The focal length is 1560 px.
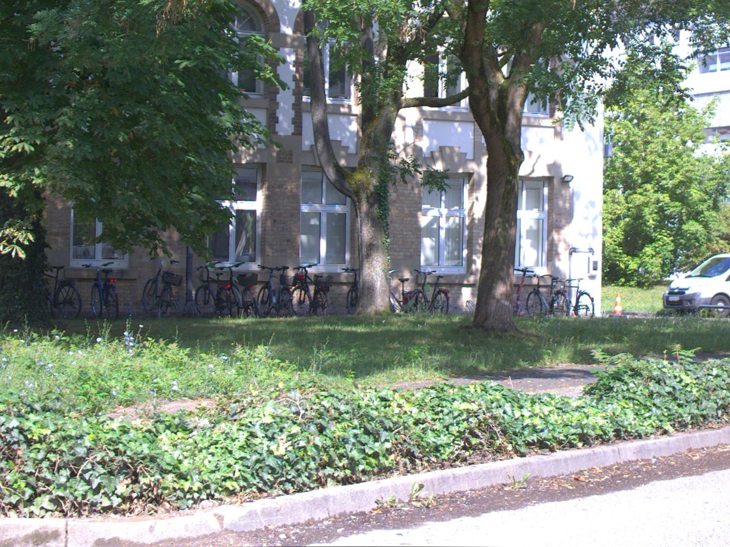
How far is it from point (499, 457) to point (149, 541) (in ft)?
9.89

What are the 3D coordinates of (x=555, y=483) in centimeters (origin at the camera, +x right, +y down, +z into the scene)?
(115, 127, 950)

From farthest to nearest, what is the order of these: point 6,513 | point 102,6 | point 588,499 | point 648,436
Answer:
point 102,6
point 648,436
point 588,499
point 6,513

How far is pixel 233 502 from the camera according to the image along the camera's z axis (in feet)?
25.3

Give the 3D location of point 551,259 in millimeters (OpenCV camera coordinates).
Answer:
(4358, -322, 36549)

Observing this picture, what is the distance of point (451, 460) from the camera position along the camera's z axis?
9.18 m

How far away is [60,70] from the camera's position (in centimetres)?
1779

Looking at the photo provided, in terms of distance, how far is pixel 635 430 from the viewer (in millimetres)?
10923

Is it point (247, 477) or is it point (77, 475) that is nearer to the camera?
point (77, 475)

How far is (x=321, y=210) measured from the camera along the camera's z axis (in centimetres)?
3468

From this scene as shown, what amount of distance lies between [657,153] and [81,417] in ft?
152

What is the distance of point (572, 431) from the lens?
10252mm

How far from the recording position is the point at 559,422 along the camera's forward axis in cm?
1025

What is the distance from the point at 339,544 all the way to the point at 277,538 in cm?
30

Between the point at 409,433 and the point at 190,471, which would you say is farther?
the point at 409,433

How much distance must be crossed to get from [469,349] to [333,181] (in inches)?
706

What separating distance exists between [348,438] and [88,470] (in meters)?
1.63

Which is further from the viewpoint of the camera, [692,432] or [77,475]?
[692,432]

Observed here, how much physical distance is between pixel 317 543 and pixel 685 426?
4666mm

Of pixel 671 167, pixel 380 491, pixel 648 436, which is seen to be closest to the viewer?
pixel 380 491

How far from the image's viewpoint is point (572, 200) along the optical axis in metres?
36.5

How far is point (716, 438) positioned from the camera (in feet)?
37.7

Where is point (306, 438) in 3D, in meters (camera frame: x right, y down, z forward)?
(-0.30, 0.86, 8.20)
